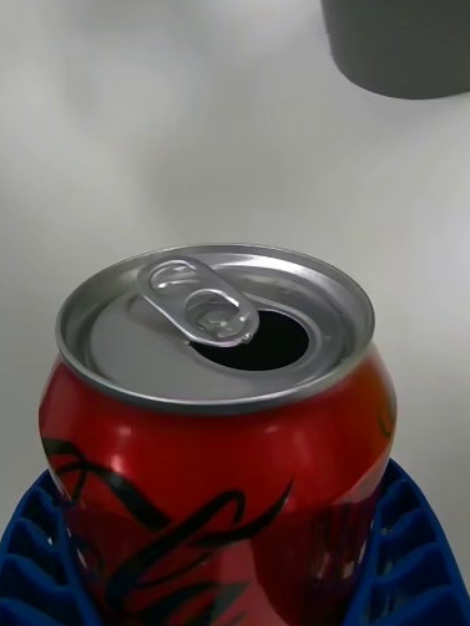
Q: Work out which of point 66,77 and point 328,84 is closer to the camera.
A: Point 328,84
Q: distance from camera to point 369,215? Round it. Write numbers in words.
A: Thirty-four centimetres
Q: Need depth of point 395,110 from the camera. Round it. Write numbers in words.
A: Thirty-seven centimetres
Q: Looking at this photo, would you say point 97,35 is nearer to the camera than point 14,372? Answer yes or no.
A: No
